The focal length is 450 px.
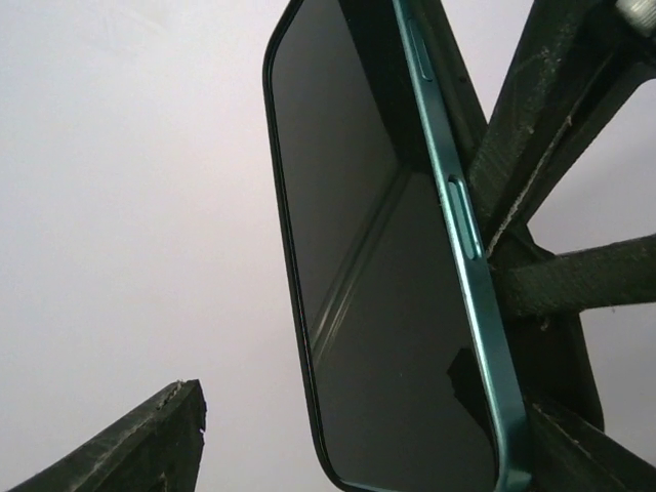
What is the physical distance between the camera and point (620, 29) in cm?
6.5

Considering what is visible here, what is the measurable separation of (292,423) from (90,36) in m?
0.417

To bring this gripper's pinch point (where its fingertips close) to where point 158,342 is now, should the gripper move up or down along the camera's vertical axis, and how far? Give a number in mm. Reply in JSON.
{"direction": "down", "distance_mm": 62}

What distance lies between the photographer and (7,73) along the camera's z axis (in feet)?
1.357

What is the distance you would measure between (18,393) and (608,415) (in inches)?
23.68

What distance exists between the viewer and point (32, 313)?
0.444 meters

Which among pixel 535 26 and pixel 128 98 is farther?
pixel 128 98

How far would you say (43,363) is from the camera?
0.454 m

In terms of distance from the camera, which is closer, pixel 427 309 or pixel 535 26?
pixel 535 26

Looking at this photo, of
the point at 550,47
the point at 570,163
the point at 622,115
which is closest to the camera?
the point at 550,47

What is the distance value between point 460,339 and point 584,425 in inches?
1.23

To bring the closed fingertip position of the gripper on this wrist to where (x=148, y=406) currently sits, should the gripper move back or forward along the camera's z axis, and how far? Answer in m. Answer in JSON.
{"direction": "back", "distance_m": 0.017}

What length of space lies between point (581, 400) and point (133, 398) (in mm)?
467

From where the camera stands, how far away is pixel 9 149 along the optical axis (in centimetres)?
42.2

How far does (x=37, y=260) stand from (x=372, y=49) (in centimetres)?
43.7

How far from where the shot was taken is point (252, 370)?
44.5 centimetres

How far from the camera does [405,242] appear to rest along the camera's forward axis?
11.2 centimetres

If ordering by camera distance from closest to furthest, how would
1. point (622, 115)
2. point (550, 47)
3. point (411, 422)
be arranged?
point (550, 47) < point (411, 422) < point (622, 115)

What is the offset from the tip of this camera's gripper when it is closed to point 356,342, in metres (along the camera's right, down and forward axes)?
(0.005, -0.005, 0.040)

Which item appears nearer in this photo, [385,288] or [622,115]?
[385,288]

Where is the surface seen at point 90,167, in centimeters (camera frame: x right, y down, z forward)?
(-22.4, -7.4, 42.1)

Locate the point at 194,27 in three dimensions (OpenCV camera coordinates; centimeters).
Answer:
(-12.1, -19.8, 40.0)

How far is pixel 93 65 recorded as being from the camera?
40.8 cm

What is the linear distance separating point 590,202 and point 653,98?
0.103 meters

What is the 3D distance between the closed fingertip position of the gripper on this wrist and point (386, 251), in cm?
4.2

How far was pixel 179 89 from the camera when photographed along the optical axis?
0.408m

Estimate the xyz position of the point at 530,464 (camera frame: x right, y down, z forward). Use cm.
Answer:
(3.6, 3.9, 7.7)
